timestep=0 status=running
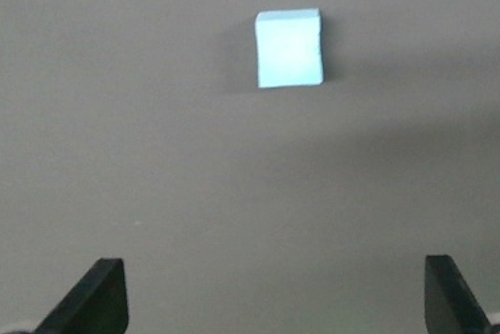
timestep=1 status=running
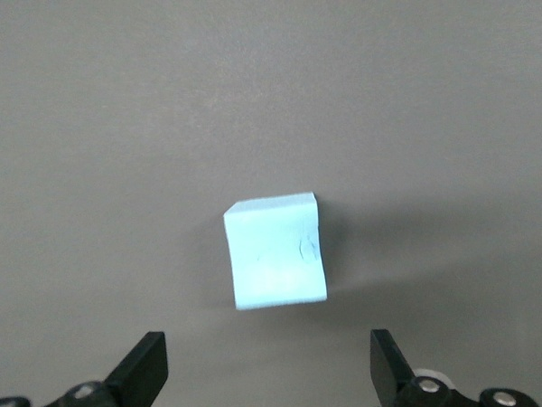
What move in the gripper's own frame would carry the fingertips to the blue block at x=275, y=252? right: 0.1 centimetres, up: 4.1 centimetres, forward: 4.0 centimetres
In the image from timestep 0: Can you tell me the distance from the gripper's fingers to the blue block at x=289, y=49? 31.5 centimetres
